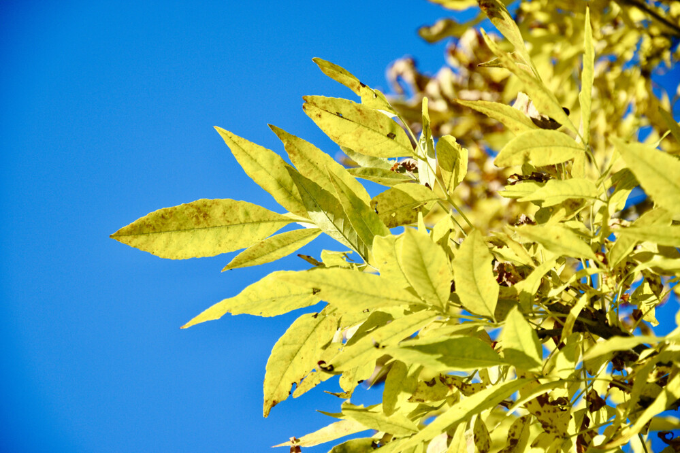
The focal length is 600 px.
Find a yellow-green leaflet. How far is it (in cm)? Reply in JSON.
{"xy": [201, 228], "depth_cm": 31.5}
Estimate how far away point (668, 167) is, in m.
0.228
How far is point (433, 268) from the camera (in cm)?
25.9
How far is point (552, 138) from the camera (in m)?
0.297
